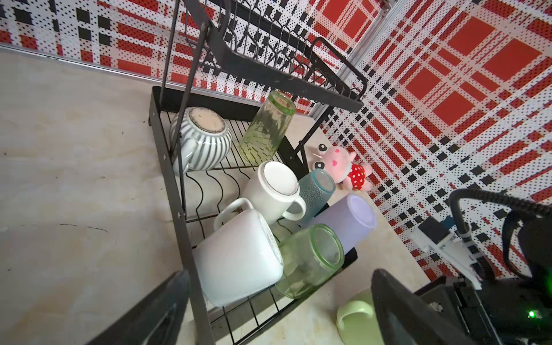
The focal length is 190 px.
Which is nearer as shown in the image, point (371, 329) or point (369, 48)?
point (371, 329)

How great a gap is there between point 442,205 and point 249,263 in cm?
66.3

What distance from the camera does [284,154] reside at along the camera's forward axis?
51.4 centimetres

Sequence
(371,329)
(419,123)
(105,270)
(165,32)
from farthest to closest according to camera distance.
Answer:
(419,123), (165,32), (371,329), (105,270)

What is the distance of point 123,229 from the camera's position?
0.260 meters

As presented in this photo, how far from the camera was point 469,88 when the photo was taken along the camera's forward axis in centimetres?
53.7

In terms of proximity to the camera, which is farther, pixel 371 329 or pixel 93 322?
pixel 371 329

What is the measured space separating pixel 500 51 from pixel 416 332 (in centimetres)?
75.1

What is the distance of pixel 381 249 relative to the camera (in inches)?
21.23

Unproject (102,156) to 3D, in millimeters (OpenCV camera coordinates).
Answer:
(-275, -21, 301)

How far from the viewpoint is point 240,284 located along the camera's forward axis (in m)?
0.215

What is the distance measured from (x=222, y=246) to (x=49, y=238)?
0.637ft

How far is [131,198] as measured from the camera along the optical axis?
28.7cm

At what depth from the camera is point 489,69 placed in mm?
509

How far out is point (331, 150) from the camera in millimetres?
587

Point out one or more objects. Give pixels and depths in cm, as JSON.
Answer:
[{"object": "tipped white mug", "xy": [239, 262], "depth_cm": 21.3}]

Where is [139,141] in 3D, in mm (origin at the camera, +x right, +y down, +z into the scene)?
(-252, -49, 349)

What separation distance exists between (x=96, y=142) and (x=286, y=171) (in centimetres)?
31.1
